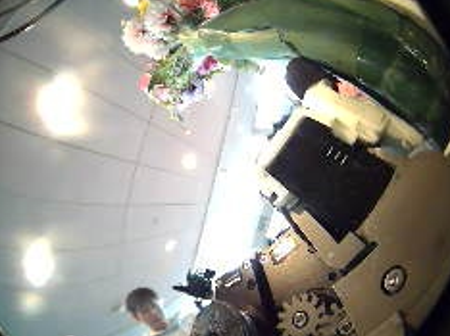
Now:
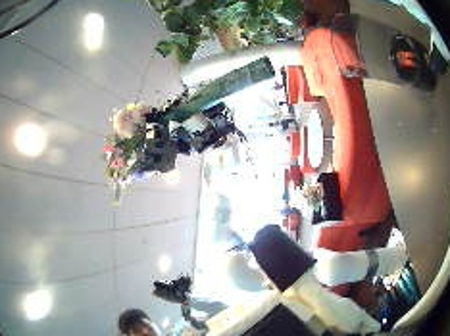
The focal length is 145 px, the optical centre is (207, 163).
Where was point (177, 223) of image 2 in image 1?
[188, 208]
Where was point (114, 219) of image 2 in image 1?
[129, 196]
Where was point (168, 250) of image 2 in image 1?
[176, 233]
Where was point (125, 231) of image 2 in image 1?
[139, 208]
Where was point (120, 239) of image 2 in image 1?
[132, 215]
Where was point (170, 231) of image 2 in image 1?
[180, 214]
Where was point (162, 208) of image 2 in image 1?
[176, 190]
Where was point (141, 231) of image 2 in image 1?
[153, 210]
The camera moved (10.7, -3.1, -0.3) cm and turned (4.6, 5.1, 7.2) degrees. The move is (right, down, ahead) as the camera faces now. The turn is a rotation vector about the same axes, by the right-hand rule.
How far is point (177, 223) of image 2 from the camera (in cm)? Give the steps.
Match in image 1: (188, 208)
Lens distortion: small
Without the rotation = (188, 208) rotated by (-4.6, -5.1, -7.2) degrees = (181, 225)
Disparity in x = 181 - 177 = 4 px, too small to triangulate
Depth ≈ 302.2 cm
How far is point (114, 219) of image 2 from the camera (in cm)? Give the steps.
Match in image 1: (129, 196)
Lens distortion: too large to triangulate
Depth ≈ 161.7 cm
